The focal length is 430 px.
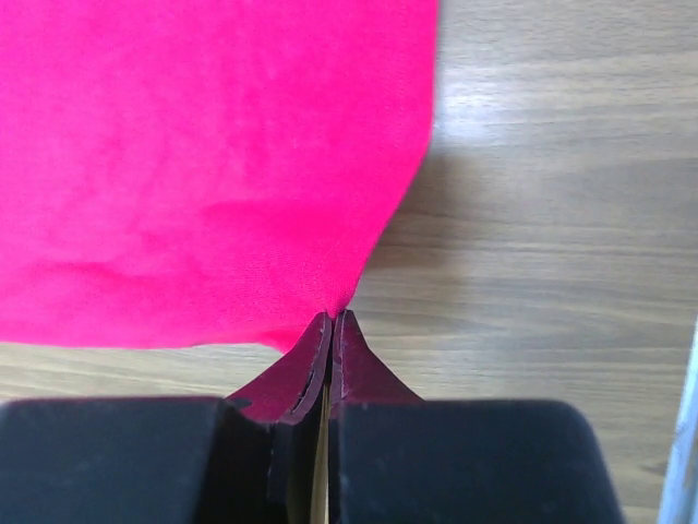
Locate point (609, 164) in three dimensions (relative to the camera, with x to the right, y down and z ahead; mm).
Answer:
(114, -44, 188)

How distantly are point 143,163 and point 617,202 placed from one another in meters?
0.236

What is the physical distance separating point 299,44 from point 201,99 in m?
0.057

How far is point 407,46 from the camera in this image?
0.192 metres

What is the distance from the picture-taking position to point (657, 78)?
0.177 m

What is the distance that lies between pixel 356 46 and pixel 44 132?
18.0cm

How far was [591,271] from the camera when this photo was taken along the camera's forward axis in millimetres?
200

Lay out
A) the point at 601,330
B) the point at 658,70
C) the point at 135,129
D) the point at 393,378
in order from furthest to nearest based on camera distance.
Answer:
1. the point at 135,129
2. the point at 601,330
3. the point at 658,70
4. the point at 393,378

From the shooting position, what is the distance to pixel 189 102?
0.217 meters

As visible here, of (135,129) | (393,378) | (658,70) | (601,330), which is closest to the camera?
(393,378)

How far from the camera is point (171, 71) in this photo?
0.214 metres

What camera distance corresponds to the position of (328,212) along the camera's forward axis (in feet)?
0.709

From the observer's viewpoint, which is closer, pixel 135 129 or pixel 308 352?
pixel 308 352

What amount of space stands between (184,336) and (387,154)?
154 mm

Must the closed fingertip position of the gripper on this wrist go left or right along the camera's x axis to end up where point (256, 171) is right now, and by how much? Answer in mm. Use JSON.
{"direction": "left", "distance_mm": 43}

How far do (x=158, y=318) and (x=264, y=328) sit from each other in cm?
6.5

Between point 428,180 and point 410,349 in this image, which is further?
point 410,349

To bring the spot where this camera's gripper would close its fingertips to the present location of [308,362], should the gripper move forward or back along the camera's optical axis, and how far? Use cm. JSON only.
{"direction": "back", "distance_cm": 5.3}

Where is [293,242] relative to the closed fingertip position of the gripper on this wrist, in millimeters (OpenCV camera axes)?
(-24, -31, 74)

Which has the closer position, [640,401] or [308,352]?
[308,352]

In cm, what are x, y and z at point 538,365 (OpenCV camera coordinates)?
(9.4, 5.0, 21.6)

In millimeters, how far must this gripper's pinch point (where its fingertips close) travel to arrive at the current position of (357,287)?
76

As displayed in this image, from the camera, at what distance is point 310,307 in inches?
9.05

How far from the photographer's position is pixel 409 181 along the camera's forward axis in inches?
8.10

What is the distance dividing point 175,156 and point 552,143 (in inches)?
7.31

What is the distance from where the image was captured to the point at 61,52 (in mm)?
223

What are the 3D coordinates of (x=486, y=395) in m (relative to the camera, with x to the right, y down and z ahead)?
(0.071, 0.068, 0.224)
